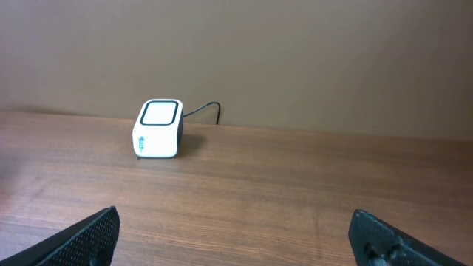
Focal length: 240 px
> What's the z-distance of the white barcode scanner from the camera (centimeters)?
48.0
